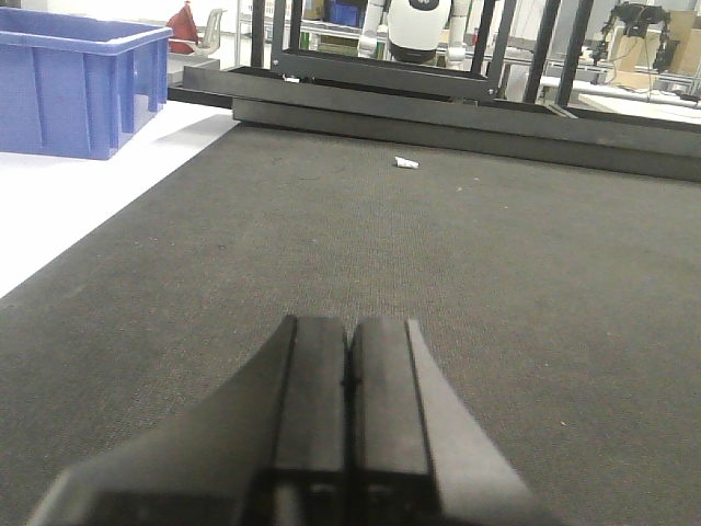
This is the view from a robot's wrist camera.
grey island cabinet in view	No.
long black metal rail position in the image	column 493, row 122
